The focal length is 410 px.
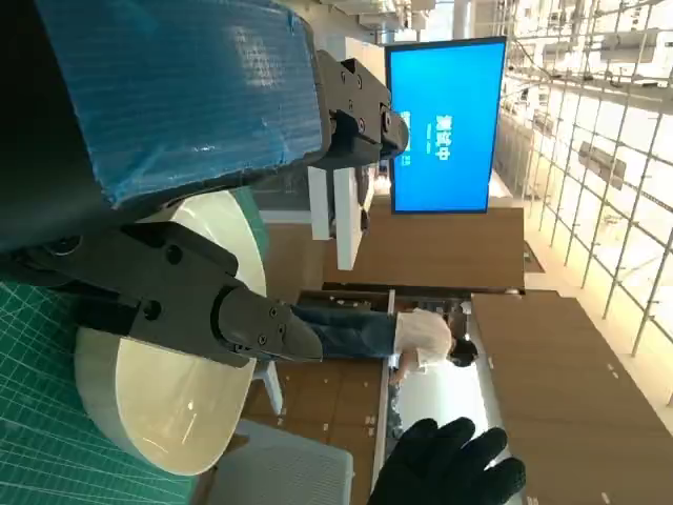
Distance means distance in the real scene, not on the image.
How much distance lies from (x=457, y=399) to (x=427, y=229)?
4.858ft

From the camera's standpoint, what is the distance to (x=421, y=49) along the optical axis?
1.204 m

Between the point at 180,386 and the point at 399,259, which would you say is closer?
the point at 180,386

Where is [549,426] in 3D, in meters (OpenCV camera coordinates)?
(1.211, 0.969, 2.309)

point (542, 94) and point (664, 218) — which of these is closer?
point (664, 218)

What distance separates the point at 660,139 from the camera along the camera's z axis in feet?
11.073

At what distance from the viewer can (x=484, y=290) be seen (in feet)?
11.102

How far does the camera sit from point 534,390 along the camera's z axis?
251.7 cm

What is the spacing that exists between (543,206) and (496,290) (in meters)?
1.824

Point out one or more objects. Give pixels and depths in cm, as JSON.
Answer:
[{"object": "plate", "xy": [159, 410], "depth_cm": 36.6}]

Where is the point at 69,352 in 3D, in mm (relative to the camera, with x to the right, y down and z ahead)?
(-181, 67, 280)

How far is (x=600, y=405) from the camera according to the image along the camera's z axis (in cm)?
241.3

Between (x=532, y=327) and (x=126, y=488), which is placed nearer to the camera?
(x=126, y=488)

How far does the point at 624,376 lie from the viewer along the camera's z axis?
8.472 feet

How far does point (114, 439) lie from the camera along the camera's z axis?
0.886ft

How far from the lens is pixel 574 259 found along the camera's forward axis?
162.55 inches

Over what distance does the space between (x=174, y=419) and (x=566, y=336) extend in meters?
3.117

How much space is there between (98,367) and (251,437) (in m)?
0.905
